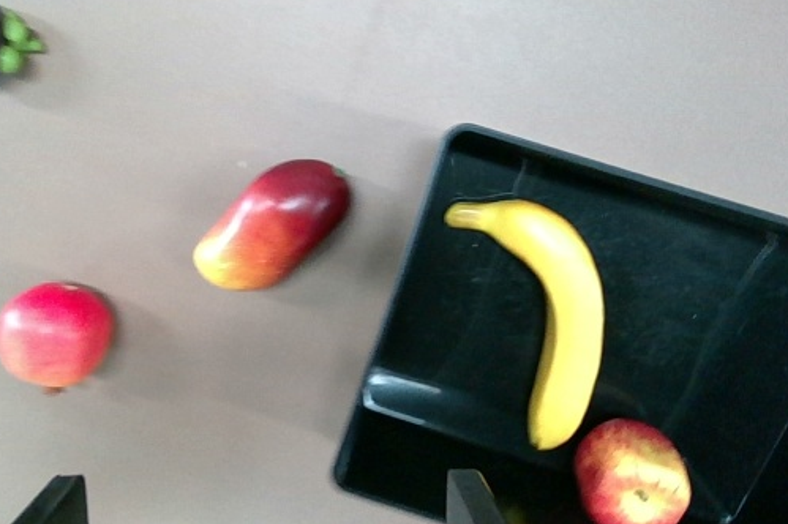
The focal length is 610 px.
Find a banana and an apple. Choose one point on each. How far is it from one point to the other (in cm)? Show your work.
Banana: pixel (537, 235), depth ~ 39.5 cm
Apple: pixel (629, 467), depth ~ 40.2 cm
Offset across the image ~ 16.6 cm
Depth offset = 40.2 - 39.5 = 0.7 cm
Straight-line distance = sqrt(offset across the image**2 + depth offset**2) = sqrt(16.6**2 + 0.7**2) = 16.6 cm
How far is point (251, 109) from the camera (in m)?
0.437
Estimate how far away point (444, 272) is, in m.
0.445
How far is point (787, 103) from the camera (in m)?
0.389
